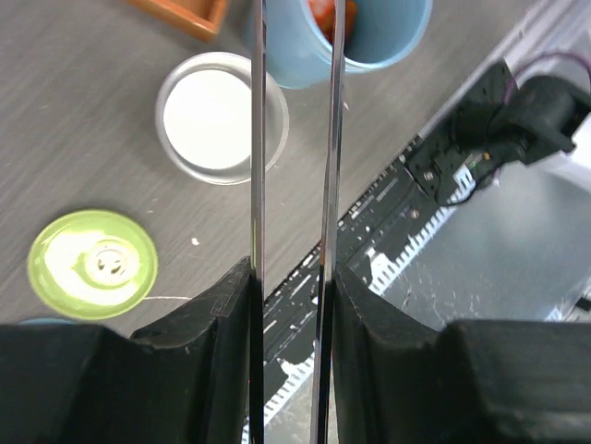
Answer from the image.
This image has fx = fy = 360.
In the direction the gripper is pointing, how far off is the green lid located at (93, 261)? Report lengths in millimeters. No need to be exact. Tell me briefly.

Roughly 116 mm.

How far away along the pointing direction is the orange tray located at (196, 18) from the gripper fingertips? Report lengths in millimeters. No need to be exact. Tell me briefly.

Roughly 248 mm.

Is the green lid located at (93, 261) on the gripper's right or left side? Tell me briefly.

Left, I think.

